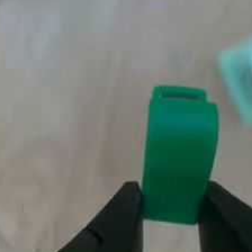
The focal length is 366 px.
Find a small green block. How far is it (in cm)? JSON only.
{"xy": [177, 153], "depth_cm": 9.2}
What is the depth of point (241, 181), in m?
0.170
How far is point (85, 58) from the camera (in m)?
0.158
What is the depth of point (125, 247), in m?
0.067
